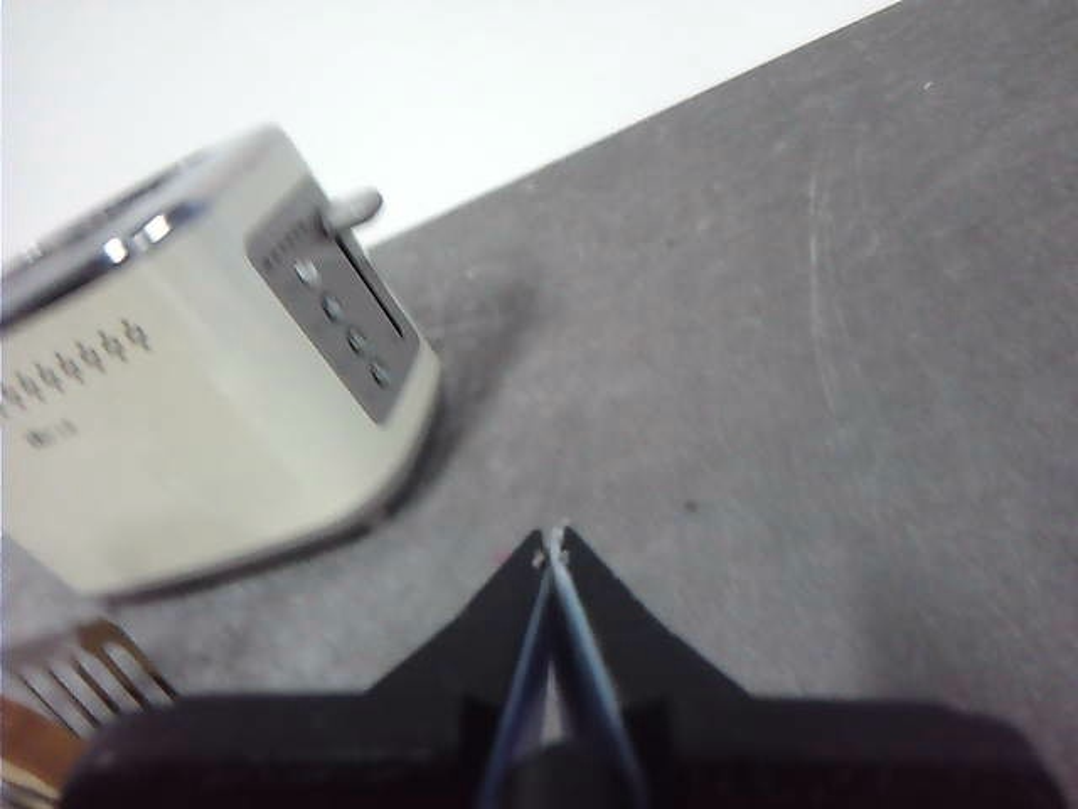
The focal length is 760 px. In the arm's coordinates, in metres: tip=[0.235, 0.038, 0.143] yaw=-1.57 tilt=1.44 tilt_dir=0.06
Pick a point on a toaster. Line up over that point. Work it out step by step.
Toaster: at (219, 395)
Where the gripper would land: below the picture
Error right in the picture: about -0.171 m
Error up in the picture: about 0.210 m
Picture right, in the arm's axes = (cos(yaw), sin(yaw)) = (cos(-1.57), sin(-1.57)) = (0.001, -1.000)
Picture up, in the arm's axes = (-sin(yaw), cos(yaw)) = (1.000, 0.001)
Move = error right * picture right + error up * picture up = -0.171 * (0.001, -1.000) + 0.210 * (1.000, 0.001) = (0.210, 0.171) m
Target = tip + move = (0.235, 0.038) + (0.210, 0.171) = (0.445, 0.209) m
Distance to move = sqrt(0.210^2 + 0.171^2) = 0.271 m
Lined up to begin with (within 0.02 m)? 0.271 >= 0.02, so no
